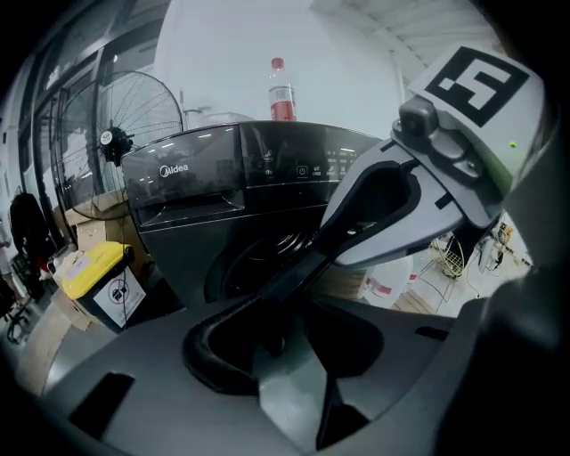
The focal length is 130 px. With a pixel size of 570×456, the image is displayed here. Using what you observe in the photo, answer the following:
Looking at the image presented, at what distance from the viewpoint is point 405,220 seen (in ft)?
0.22

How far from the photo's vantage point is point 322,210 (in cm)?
24.3

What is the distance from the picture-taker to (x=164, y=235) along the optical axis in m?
0.18

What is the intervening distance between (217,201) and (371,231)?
0.21 m

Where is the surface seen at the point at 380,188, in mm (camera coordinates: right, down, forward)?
(92, -38, 110)

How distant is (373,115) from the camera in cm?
72.9

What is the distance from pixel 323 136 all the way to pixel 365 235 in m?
0.18

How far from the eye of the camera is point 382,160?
9.1 cm

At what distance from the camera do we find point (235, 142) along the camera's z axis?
0.16m

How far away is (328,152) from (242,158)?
0.13m

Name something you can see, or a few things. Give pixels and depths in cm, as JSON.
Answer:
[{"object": "dark porthole", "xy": [258, 258], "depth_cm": 27.2}, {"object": "dark grey front-loading washing machine", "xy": [222, 191], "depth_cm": 18.1}]

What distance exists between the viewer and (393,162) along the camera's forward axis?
3.29 inches

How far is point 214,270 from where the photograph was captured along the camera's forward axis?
9.73 inches

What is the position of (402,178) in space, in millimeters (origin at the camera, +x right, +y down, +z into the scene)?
(98, -42, 87)

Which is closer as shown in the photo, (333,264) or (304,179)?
(333,264)

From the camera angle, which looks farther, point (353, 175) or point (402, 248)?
point (353, 175)

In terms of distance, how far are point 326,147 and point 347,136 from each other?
0.168ft

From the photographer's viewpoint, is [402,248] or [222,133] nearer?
[402,248]
